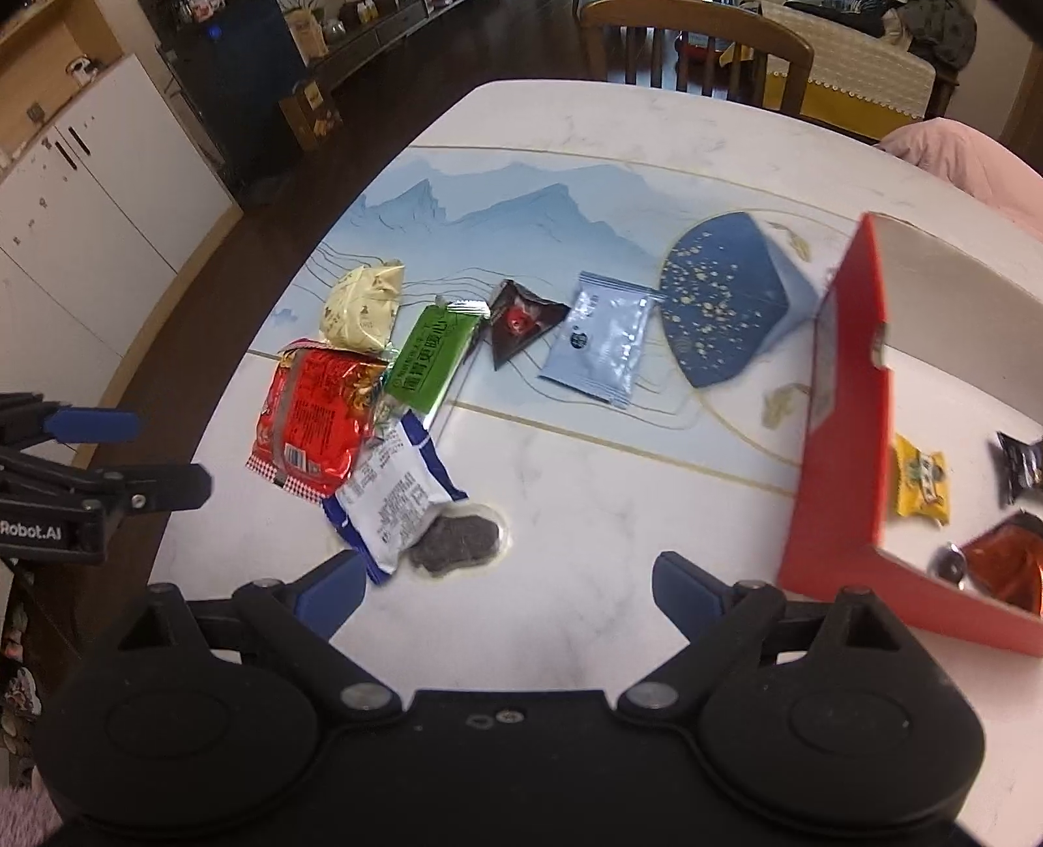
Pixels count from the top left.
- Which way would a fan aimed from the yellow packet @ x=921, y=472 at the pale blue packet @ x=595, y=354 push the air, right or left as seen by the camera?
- Left.
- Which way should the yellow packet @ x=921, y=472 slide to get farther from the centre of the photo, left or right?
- Right.
